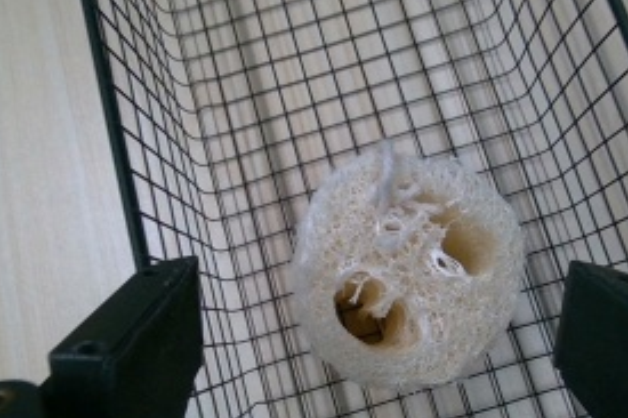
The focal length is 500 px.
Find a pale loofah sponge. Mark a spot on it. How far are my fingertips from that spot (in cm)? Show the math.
Where the fingertips would meet: pixel (369, 277), depth ≈ 11.2 cm
Pale loofah sponge: pixel (407, 266), depth ≈ 12.5 cm
Forward = object depth − fingertip depth = 12.5 − 11.2 = 1.3 cm
Right of the fingertips ≈ 1.1 cm
Down from the fingertips ≈ -0.2 cm
Distance = √(forward² + right² + down²) = √(1.3² + 1.1² + (-0.2)²) = 1.7 cm
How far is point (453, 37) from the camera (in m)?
0.22
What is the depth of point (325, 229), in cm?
12.1
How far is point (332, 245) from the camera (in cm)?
12.2
